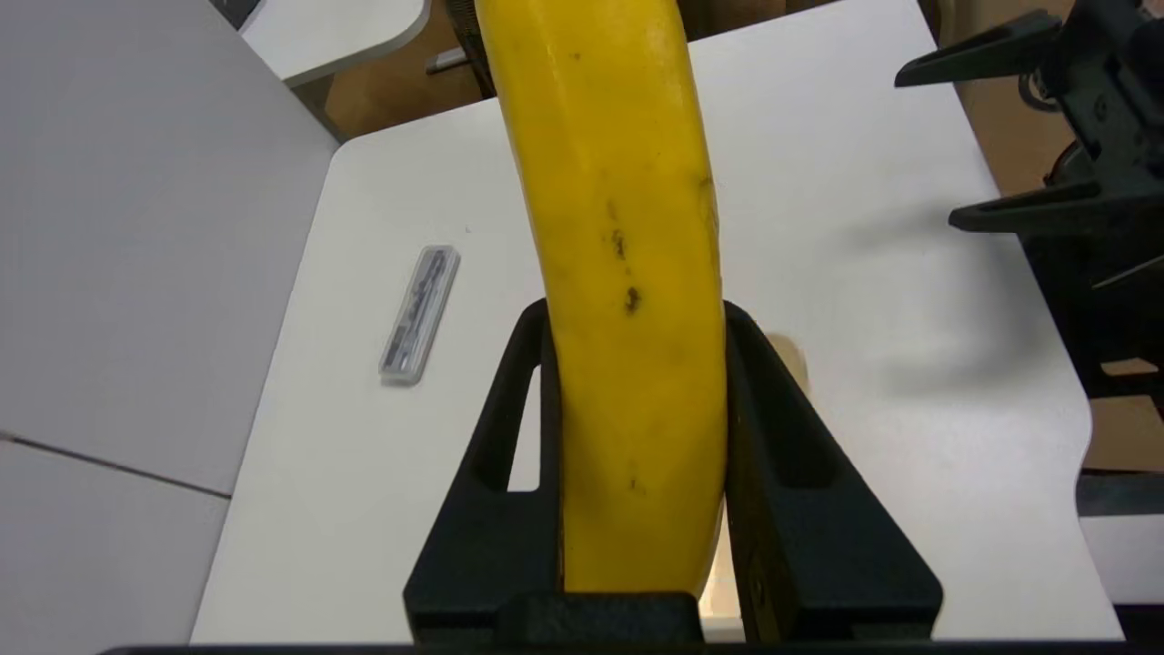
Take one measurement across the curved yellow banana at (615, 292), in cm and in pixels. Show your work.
Physical span: about 2.8 cm
Edges: (549, 303), (718, 277)
Apparent span = sqrt((718 - 549)^2 + (303 - 277)^2) = 171 px
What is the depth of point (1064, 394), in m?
0.324
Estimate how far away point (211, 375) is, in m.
0.490
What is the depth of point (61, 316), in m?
0.387
